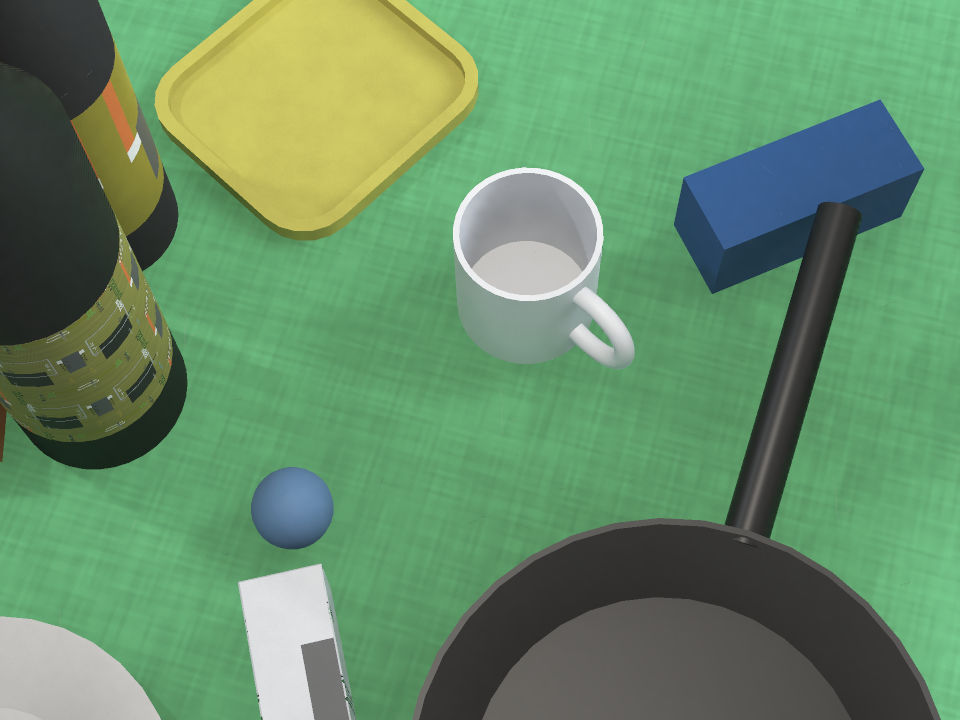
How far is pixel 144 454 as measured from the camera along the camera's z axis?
79.1 cm

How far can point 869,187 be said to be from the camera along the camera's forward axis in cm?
78.9

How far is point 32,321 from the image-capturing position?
24.89 inches

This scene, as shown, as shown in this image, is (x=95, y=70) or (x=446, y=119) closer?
(x=95, y=70)

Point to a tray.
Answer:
(316, 105)

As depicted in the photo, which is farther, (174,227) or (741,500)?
(174,227)

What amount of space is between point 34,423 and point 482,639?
23.3 centimetres

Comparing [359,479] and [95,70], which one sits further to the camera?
[359,479]

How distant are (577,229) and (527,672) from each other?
8.75 inches

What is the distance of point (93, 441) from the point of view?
2.474 feet

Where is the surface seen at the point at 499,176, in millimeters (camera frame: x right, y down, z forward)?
(10, -90, 766)

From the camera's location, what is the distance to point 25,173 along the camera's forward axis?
572 millimetres

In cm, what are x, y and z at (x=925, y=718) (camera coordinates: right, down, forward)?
(19.7, 15.9, 69.3)

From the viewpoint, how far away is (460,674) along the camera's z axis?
0.71 m

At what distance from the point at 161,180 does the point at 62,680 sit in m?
0.25

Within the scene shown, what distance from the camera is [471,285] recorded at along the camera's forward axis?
2.467 feet

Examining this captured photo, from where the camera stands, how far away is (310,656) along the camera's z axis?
2.308ft

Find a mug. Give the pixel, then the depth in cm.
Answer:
(534, 256), 82.8 cm

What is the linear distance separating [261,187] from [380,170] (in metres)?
0.07
